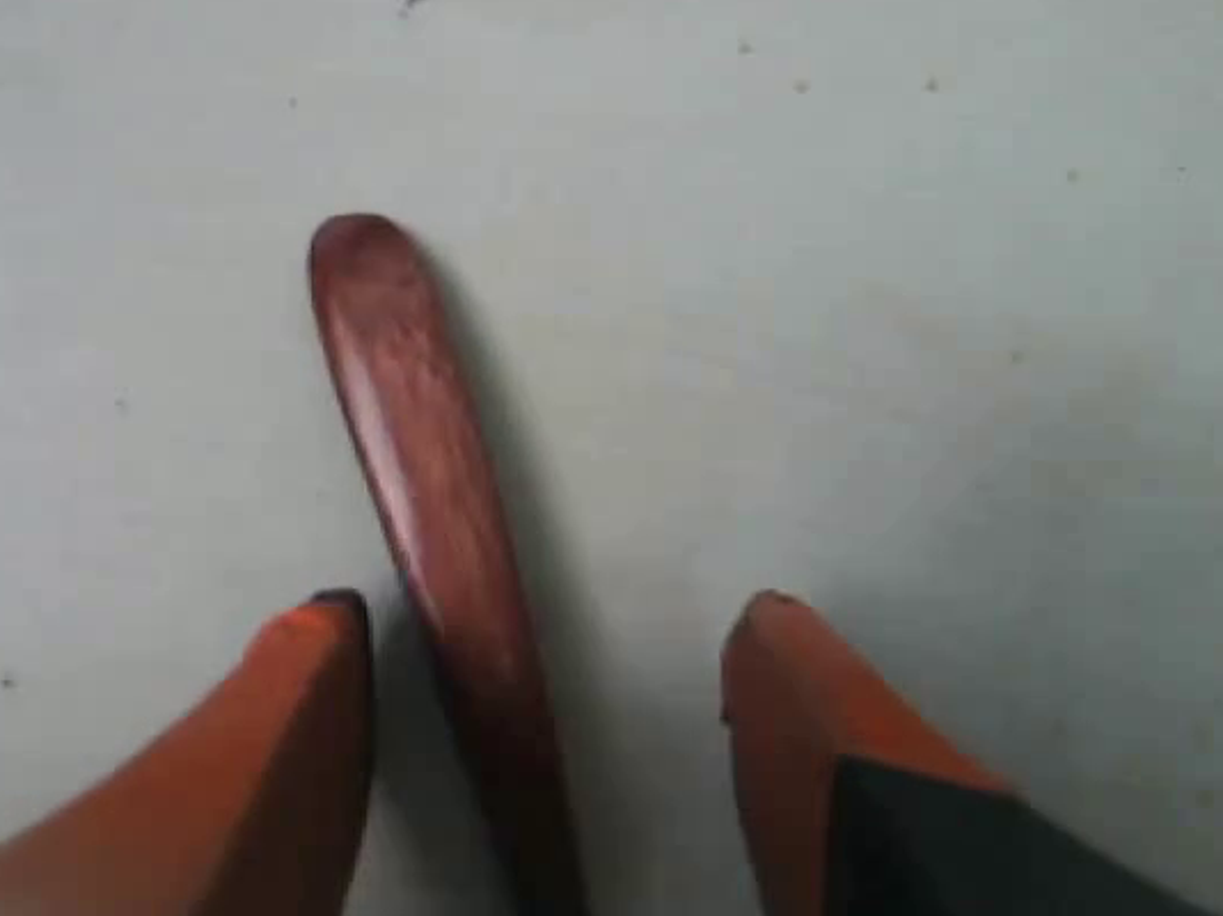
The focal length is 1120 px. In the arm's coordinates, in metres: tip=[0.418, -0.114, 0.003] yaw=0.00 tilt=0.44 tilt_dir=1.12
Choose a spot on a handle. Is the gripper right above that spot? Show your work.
Handle: pixel (429, 472)
Where the gripper would land: (560, 667)
Gap right in the image ≈ -0.014 m
Gap up in the image ≈ 0.021 m
Image right, in the arm's axes = (cos(yaw), sin(yaw)) = (cos(0.00), sin(0.00)) = (1.000, 0.000)
Image up, in the arm's axes = (-sin(yaw), cos(yaw)) = (0.000, 1.000)
Move = gap right · image right + gap up · image up = -0.014 · (1.000, 0.000) + 0.021 · (0.000, 1.000) = (-0.014, 0.021) m
Target = tip + move = (0.418, -0.114) + (-0.014, 0.021) = (0.404, -0.093) m
Length of the move = √((-0.014)² + 0.021²) = 0.025 m
Lined up (within 0.02 m)? 0.025 ≥ 0.02, so no
